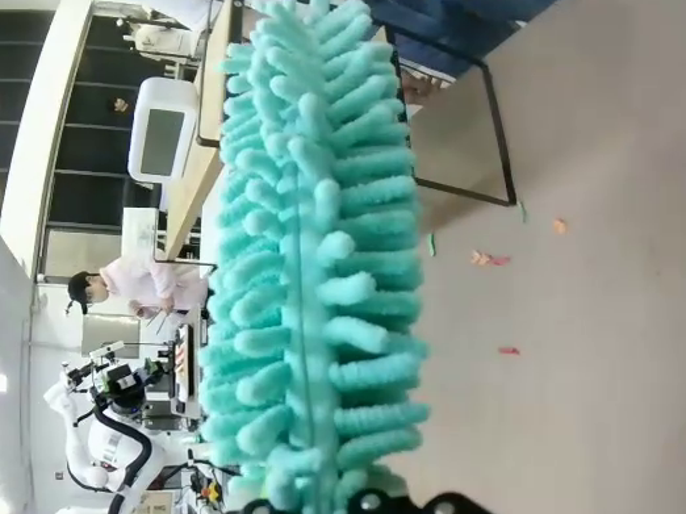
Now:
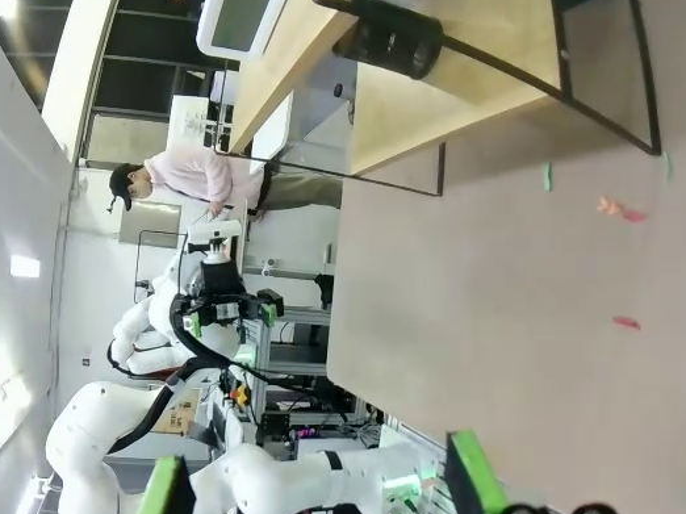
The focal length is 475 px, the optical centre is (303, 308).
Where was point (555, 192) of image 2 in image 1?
[438, 257]
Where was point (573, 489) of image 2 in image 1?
[492, 505]
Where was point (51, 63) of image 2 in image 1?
[5, 179]
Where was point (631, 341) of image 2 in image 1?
[514, 366]
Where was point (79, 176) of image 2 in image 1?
[38, 292]
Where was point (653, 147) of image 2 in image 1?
[509, 200]
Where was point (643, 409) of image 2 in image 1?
[533, 421]
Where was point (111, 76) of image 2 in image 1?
[63, 191]
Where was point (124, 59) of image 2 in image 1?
[74, 173]
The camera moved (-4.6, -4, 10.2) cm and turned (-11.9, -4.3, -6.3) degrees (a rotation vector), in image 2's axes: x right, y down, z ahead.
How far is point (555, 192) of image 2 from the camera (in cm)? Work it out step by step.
Match in image 1: (438, 257)
Lens distortion: too large to triangulate
Depth by eye ≈ 49.0 cm
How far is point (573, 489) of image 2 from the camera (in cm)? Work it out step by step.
Match in image 1: (492, 505)
Lens distortion: too large to triangulate
Depth by eye ≈ 42.6 cm
